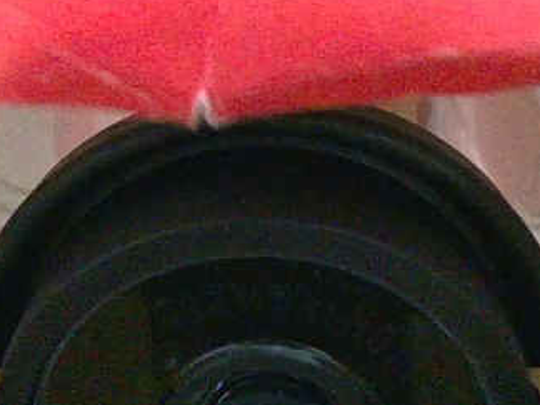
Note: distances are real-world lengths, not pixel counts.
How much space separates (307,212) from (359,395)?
0.023 m

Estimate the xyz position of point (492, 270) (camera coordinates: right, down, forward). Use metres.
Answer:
(0.032, 0.010, 0.097)

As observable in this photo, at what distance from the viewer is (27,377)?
0.080 metres

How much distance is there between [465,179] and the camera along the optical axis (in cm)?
9.3

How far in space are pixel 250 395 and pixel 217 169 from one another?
0.029 metres

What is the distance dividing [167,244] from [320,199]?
0.063 feet

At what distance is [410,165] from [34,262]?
0.057 metres

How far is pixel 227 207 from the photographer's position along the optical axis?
0.254ft

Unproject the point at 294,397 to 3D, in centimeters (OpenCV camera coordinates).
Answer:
(0.3, 2.4, 8.3)

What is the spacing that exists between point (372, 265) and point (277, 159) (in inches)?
0.84

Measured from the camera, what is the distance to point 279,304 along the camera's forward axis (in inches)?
3.16

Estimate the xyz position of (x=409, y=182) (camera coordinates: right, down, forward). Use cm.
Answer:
(2.0, -0.3, 9.3)

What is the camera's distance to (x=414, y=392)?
8.3 cm

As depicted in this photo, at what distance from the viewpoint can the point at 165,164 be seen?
0.091 m

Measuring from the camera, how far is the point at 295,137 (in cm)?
9.0

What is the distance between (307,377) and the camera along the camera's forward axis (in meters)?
0.080

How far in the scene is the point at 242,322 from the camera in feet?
0.266
